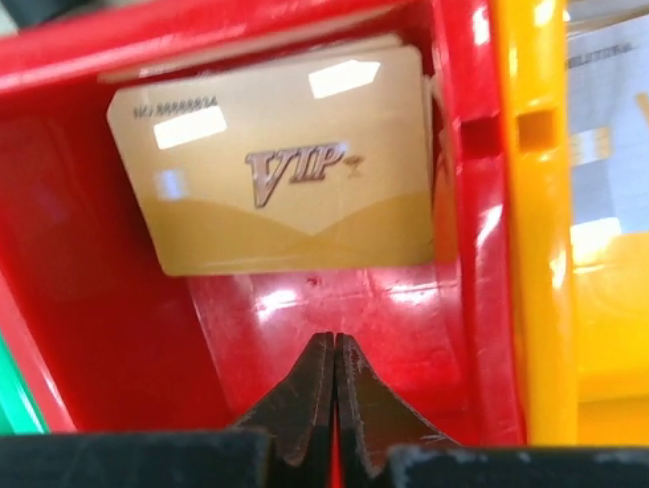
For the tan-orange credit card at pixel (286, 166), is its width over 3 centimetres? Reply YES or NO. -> YES
